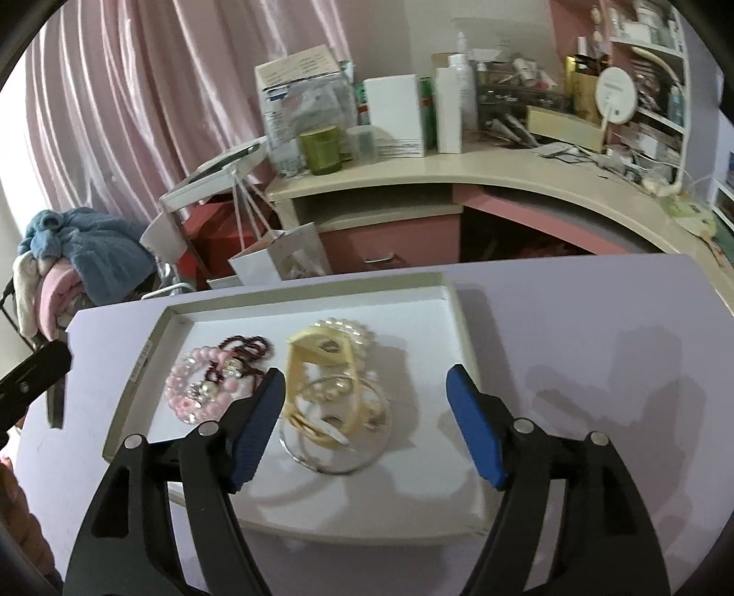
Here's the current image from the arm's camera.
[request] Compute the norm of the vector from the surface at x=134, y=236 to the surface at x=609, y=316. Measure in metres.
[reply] 1.355 metres
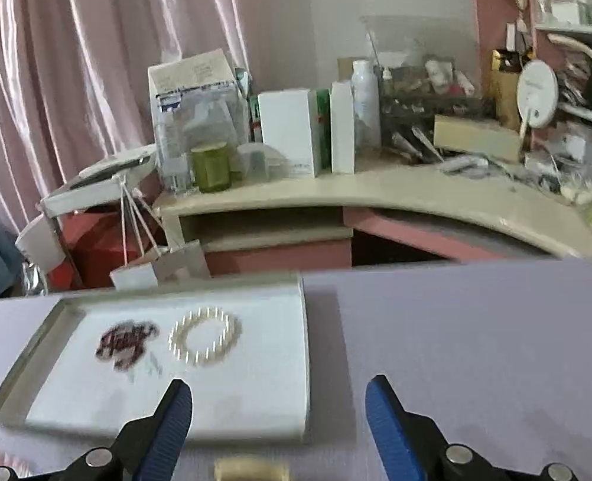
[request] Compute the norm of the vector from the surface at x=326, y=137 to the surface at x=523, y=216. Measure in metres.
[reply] 0.445 metres
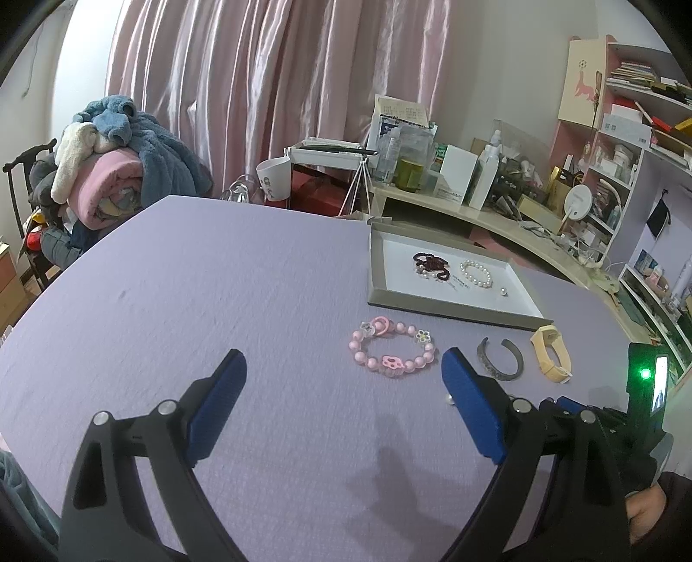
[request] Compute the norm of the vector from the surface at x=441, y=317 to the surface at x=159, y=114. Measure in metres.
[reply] 1.410 metres
